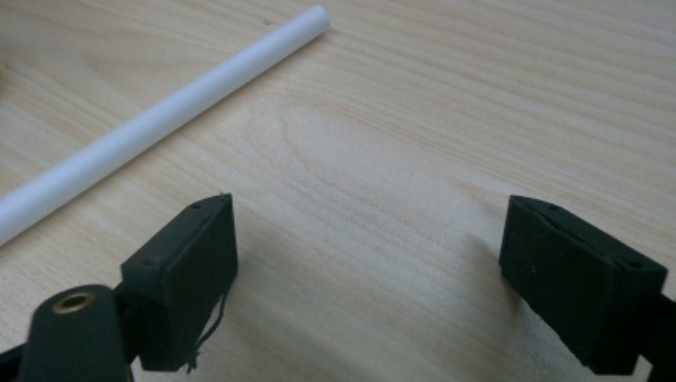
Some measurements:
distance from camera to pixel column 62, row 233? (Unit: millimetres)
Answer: Depth: 108 mm.
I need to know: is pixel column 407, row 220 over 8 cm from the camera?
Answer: yes
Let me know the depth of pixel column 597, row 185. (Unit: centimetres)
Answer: Estimated at 11.7 cm.
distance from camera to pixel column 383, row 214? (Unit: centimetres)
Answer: That's 11.2 cm.
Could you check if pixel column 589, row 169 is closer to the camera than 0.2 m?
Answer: yes
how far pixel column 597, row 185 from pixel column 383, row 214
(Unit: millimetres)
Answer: I get 75 mm.
